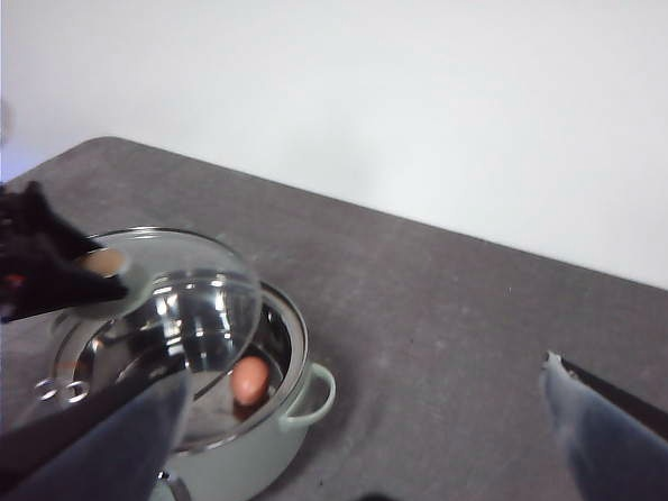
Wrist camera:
Q: To aim straight at the reddish-brown egg at (249, 381), how far up or down in the end effector's frame should the gripper travel in millimeters?
A: You need 232 millimeters down.
Q: How far forward of the tool tip is the pot at (243, 482), along the tool axis in millimeters?
A: Looks like 247 millimeters.
Q: What's the approach distance from the fingertips to the reddish-brown egg at (249, 381) in millimeters?
A: The reddish-brown egg at (249, 381) is 339 millimeters ahead.
Q: Test item: indicate whether the reddish-brown egg at (249, 381) is located left or right of the gripper.
A: My answer: left.
Q: Homework: in the wrist camera image, how far above or below the gripper axis is the pot at (243, 482) in millimeters?
A: Move 278 millimeters down.
Q: How far left/right must the TCP travel to sit in line with the pot at (243, 482) in millimeters?
A: Maybe 113 millimeters to the left.
